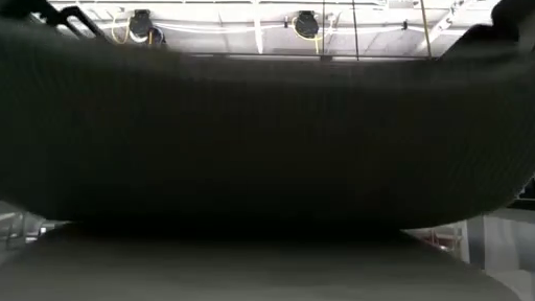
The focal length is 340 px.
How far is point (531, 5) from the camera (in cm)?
15.7
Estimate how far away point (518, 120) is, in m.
0.212
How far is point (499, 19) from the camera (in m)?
0.177
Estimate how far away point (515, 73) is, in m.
0.213
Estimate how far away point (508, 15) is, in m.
0.170
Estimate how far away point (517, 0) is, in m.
0.165
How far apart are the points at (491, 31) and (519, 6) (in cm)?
4.8
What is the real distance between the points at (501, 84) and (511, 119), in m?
0.026
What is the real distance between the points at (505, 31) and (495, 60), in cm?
4.3
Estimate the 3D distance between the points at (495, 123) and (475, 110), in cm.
1.5
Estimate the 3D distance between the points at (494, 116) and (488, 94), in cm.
1.6
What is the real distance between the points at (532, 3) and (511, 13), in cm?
1.1
